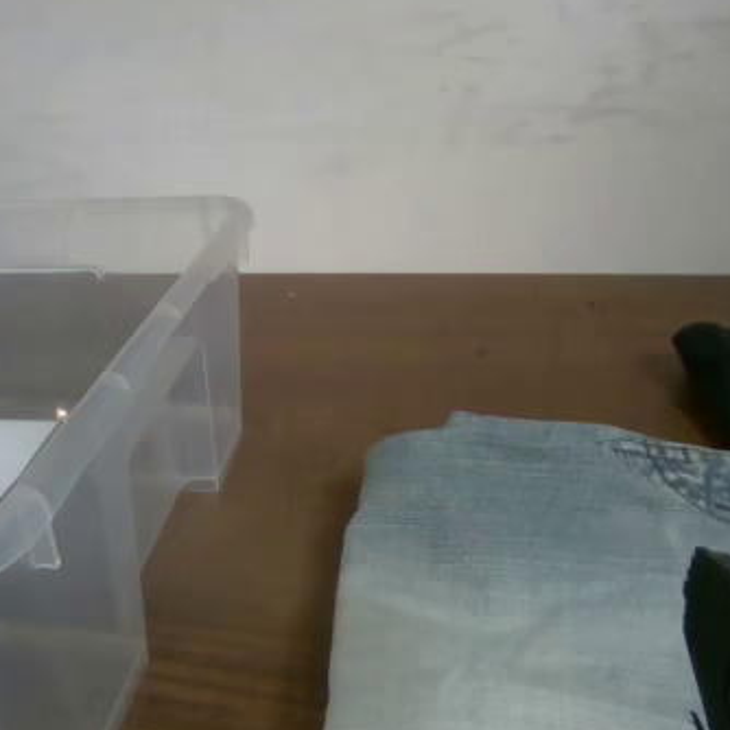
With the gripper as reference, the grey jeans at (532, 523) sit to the right.
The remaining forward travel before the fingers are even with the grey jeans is 0.149 m.
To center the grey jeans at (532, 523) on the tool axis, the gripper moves 0.092 m right and 0.106 m down.
